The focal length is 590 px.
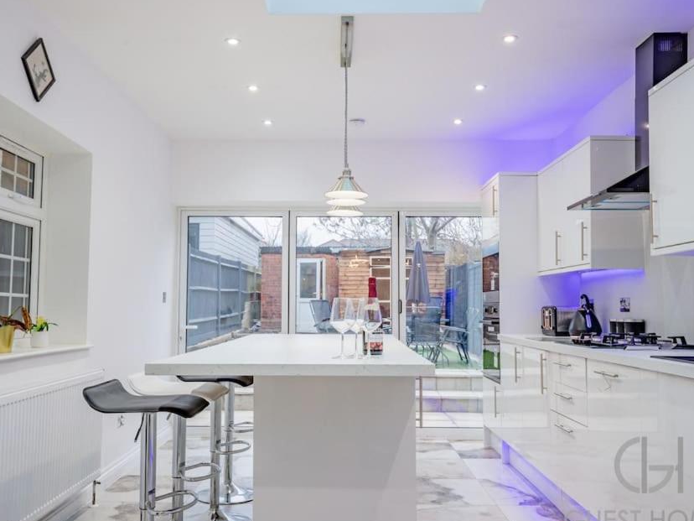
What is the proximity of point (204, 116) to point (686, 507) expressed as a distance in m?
4.00

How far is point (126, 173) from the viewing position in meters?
4.22

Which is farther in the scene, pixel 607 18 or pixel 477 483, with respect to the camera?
pixel 477 483

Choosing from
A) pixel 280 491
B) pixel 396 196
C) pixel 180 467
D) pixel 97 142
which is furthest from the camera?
pixel 396 196

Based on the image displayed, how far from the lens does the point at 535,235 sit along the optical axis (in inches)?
182

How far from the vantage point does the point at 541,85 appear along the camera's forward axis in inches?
159

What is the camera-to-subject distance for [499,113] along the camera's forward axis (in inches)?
183

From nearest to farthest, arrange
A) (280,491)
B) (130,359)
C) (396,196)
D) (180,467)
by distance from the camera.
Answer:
(280,491) → (180,467) → (130,359) → (396,196)

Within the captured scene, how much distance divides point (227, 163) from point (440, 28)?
2762 millimetres

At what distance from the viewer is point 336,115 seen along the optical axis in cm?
466

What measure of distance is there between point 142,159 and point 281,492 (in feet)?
10.7

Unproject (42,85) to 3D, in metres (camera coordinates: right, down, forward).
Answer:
(-1.55, -0.89, 2.95)

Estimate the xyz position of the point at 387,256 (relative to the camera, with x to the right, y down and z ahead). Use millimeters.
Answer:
(387, -41, 5671)

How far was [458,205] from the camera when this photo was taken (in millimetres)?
5485

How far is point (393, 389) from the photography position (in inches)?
86.6

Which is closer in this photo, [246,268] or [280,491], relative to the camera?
[280,491]

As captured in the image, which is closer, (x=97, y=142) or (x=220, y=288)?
(x=97, y=142)

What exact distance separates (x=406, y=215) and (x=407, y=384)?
3559mm

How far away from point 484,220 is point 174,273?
9.43 feet

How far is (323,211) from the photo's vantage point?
18.5 ft

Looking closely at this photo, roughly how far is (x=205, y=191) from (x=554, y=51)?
10.5 feet

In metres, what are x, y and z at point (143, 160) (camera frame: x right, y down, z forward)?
(-1.61, -0.79, 4.62)

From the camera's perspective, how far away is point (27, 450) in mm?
2674
